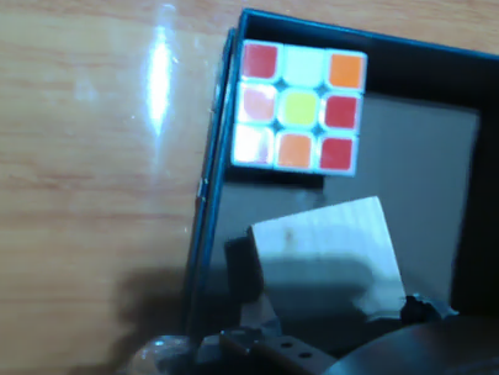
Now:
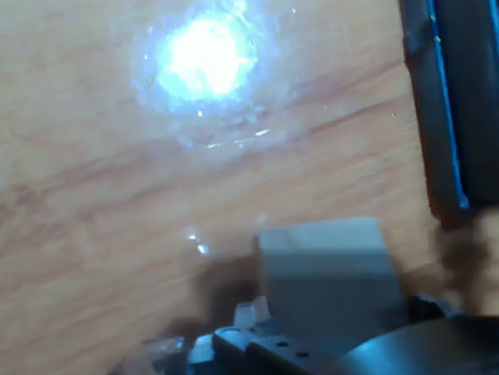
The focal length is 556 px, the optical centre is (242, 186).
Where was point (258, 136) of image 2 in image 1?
[66, 202]
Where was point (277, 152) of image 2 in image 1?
[76, 222]
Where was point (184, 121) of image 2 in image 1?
[5, 166]
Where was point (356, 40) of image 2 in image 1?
[178, 156]
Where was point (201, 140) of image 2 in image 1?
[12, 187]
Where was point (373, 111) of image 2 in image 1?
[171, 219]
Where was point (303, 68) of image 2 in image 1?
[126, 162]
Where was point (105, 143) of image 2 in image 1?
out of view
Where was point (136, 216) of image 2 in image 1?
out of view
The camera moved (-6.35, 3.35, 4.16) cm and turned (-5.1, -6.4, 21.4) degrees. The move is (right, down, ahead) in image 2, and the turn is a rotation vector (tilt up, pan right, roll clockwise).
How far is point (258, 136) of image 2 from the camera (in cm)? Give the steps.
Same point in image 1: (66, 202)
Lens distortion: small
With the camera's turn undone = (66, 202) rotated by (5.1, 6.4, -21.4) degrees = (140, 204)
Shift in x = 140 - 258 = -118 px
Pixels from centre = 140 - 242 = -102 px
Depth = (focal length * move right - pixels from centre * move ahead) / shift = (556 * (-6.35) - (-102) * 4.16) / (-118) = (-3530.6 - (-424.32)) / (-118) = -3106.28 / (-118) = 26.3 cm
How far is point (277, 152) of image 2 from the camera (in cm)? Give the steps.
Same point in image 1: (76, 222)
Lens distortion: small
With the camera's turn undone = (76, 222) rotated by (5.1, 6.4, -21.4) degrees = (156, 218)
Shift in x = 156 - 277 = -121 px
Pixels from centre = 156 - 242 = -86 px
Depth = (focal length * move right - pixels from centre * move ahead) / shift = (556 * (-6.35) - (-86) * 4.16) / (-121) = (-3530.6 - (-357.76)) / (-121) = -3172.84 / (-121) = 26.2 cm
